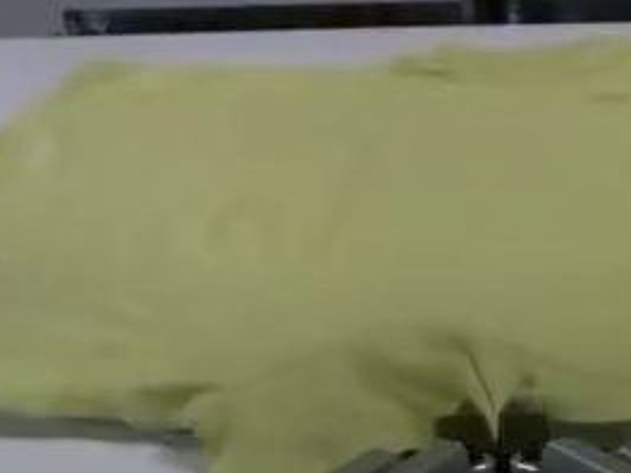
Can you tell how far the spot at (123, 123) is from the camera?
approximately 576 mm
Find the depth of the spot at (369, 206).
approximately 430 mm
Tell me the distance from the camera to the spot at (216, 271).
approximately 395 mm
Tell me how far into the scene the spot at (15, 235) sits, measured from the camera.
approximately 459 mm
